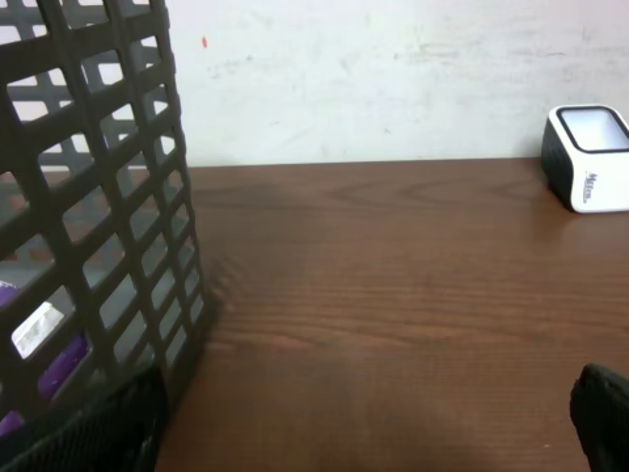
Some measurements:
Input: How far left or right of the fingertips is the white barcode scanner at <594, 156>?
Output: right by 24.3 centimetres
Input: Please estimate how far the white barcode scanner at <594, 156> lies ahead of the gripper tips along its pointing axis.
Output: 37.3 centimetres
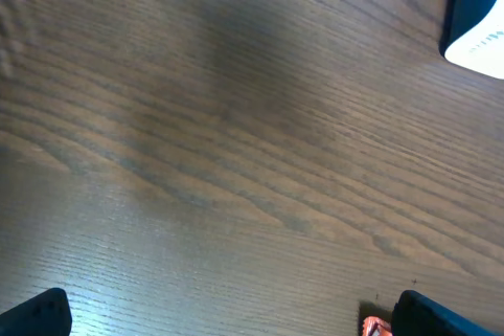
Input: How far left or right of the fingertips is the white barcode scanner at <502, 43>?
Output: right by 22.6 centimetres
Input: Please estimate how far the white barcode scanner at <502, 43> lies ahead of the gripper tips along its pointing axis.
Output: 23.3 centimetres
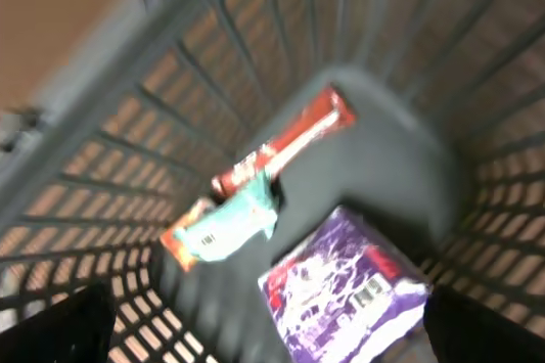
Input: Please estimate how far the packet at <266, 159> lies ahead of the gripper tips along its pointing axis.
Output: 26.8 centimetres
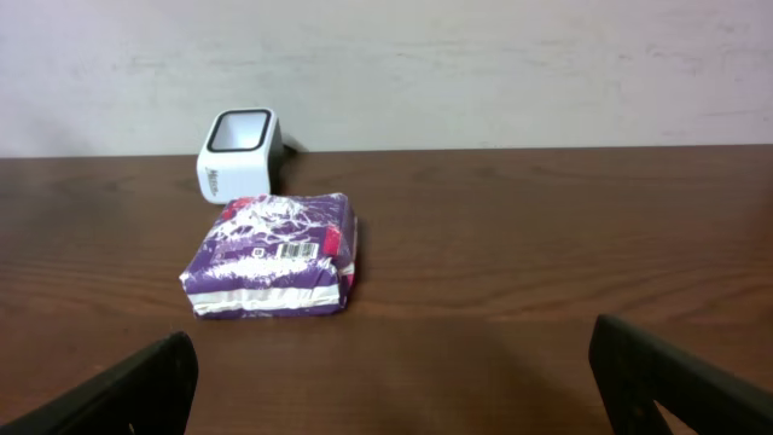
Input: Please estimate how far the purple packet at <269, 270> lies ahead of the gripper tips along its pointing axis.
Output: 18.3 centimetres
